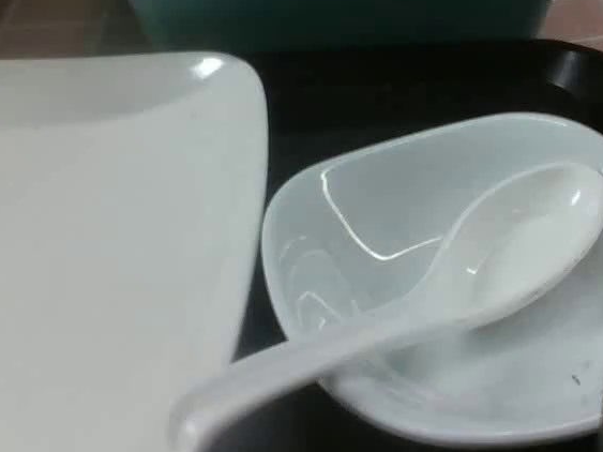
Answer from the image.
Prompt: Say which is more distant from the camera: point (285, 432) or point (270, 109). Answer in a sentence.
Response: The more distant is point (270, 109).

Prompt: Check which of point (421, 36) and point (0, 378) is farther from the camera. Answer in a sentence.
Response: Point (421, 36) sits farther back.

Prompt: Compare the depth of point (553, 261) and point (349, 132); which is closer to the camera? Tell me briefly.
Response: Looks like point (553, 261).

Prompt: Find the distance between point (14, 321) and the camera. Measure in millimetres. Roughly is fine. Answer in a sentence.
Response: I'd estimate 319 millimetres.

